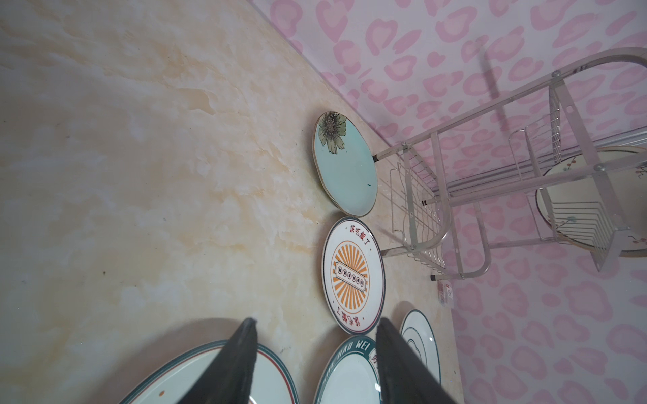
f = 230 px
Operator: Estimate how far from the lens the spot at (x=565, y=48) is.
A. 233 mm
B. 445 mm
Robot: B
Operator: Tell me how far into the scene the spot at (x=145, y=120) sits, measured from the camera.
A. 224 mm
B. 137 mm
Robot: A
Operator: How far is the spot at (x=112, y=287) from where the picture was taken?
A. 256 mm
B. 180 mm
Robot: B
Operator: What's the depth to the spot at (x=237, y=365)?
A. 137 mm
B. 71 mm
C. 502 mm
D. 262 mm
Robot: B
Operator: What's the distance from my viewpoint to the spot at (x=213, y=56)?
A. 298 mm
B. 157 mm
C. 567 mm
D. 1075 mm
Robot: A
